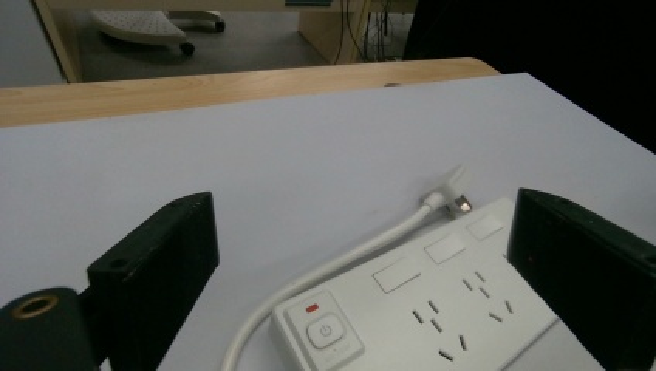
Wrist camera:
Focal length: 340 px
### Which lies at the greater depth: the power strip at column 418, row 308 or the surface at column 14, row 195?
The surface at column 14, row 195 sits farther back.

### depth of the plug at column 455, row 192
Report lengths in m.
Its depth is about 0.260 m.

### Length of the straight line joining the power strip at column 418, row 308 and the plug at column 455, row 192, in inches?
The distance is about 4.2 in.

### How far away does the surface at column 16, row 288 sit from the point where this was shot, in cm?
The camera is 18.4 cm from the surface at column 16, row 288.

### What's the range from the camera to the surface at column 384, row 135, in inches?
Close to 13.7 in.

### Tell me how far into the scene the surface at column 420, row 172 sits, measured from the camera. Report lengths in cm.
That's 31.8 cm.

